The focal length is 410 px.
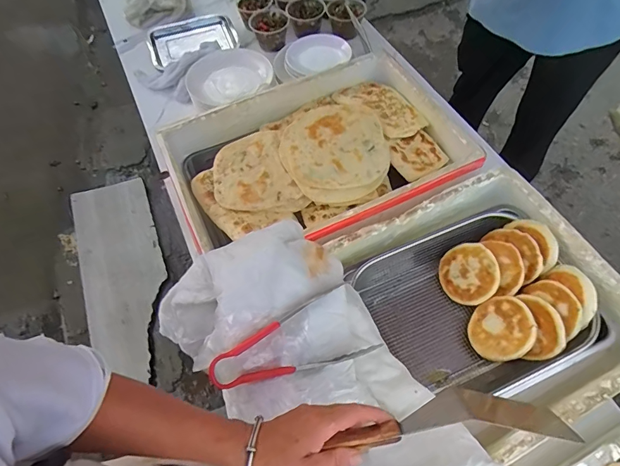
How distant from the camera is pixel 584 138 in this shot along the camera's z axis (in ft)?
6.140

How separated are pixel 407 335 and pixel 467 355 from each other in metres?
0.105

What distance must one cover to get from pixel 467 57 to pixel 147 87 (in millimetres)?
948

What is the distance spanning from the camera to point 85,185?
1.872 meters

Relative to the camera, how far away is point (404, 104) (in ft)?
3.101

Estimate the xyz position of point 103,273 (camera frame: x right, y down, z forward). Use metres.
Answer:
(-0.782, 0.155, 1.549)

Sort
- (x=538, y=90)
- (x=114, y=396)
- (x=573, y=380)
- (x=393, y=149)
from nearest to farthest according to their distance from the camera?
1. (x=114, y=396)
2. (x=573, y=380)
3. (x=393, y=149)
4. (x=538, y=90)

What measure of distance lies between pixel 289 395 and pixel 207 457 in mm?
146

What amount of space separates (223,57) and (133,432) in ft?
3.232

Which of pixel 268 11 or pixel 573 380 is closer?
pixel 573 380

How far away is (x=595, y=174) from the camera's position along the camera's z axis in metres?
1.772

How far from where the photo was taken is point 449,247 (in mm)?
771

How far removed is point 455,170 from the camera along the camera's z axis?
31.97 inches

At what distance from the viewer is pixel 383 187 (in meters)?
0.866

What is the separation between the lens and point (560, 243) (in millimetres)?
726

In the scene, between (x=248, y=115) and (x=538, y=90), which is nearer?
(x=248, y=115)

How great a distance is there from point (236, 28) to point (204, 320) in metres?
0.976

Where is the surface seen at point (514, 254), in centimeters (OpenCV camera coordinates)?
(35.7, 3.7, 71.5)

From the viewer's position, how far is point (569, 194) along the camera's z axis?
5.687 ft

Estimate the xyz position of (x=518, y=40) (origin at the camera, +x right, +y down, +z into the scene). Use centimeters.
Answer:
(52.0, -47.9, 101.9)

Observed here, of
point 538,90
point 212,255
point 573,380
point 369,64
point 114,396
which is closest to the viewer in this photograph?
point 114,396

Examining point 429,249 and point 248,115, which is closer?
point 429,249

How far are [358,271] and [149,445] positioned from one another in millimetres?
438
